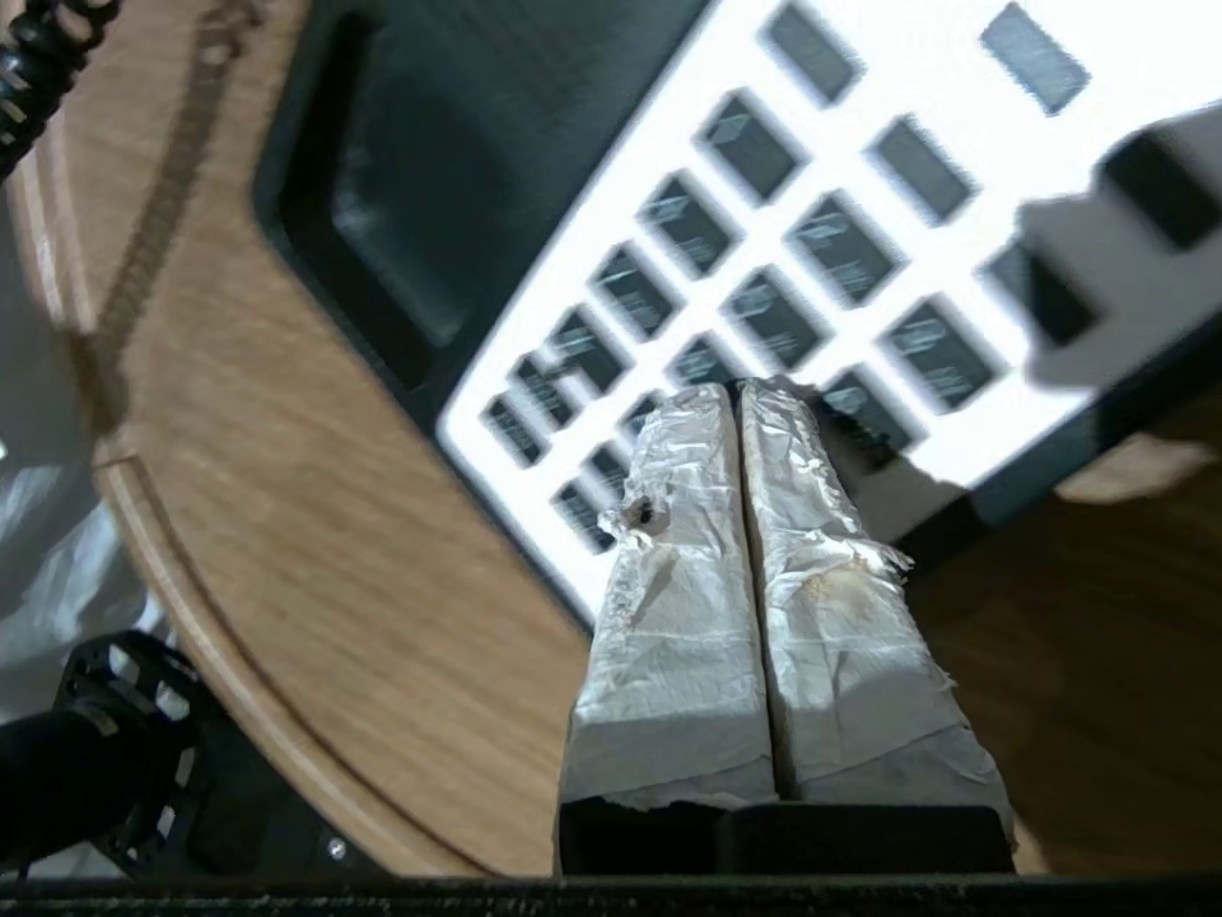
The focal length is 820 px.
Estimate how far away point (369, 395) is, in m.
0.22
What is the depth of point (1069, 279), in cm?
9.8
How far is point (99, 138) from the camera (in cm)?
23.4
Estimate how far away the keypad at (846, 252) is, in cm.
11.1
